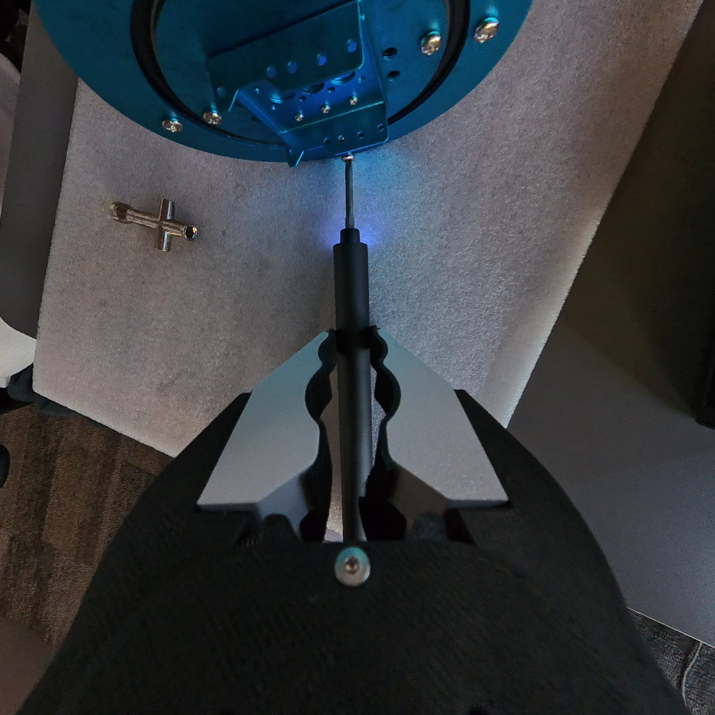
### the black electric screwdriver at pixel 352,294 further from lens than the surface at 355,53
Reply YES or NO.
YES

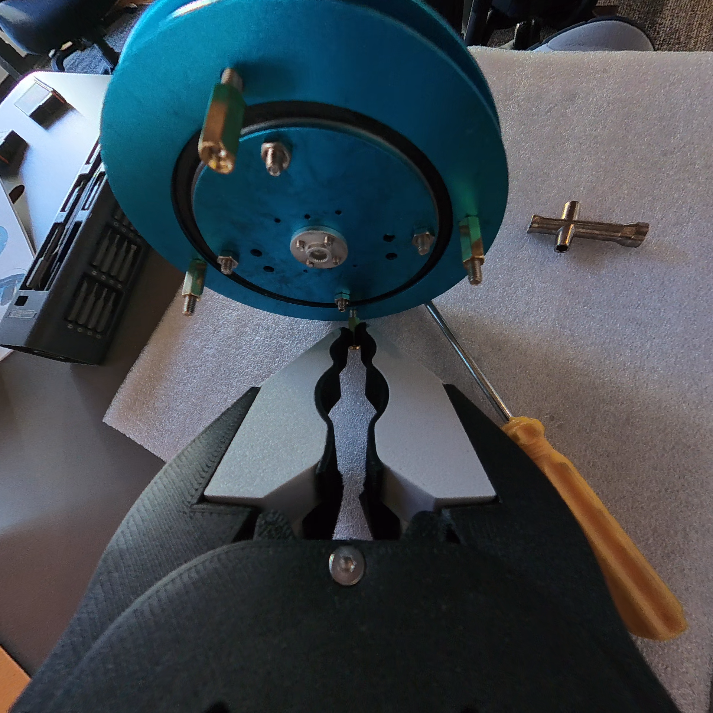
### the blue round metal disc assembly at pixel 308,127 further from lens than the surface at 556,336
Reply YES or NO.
NO

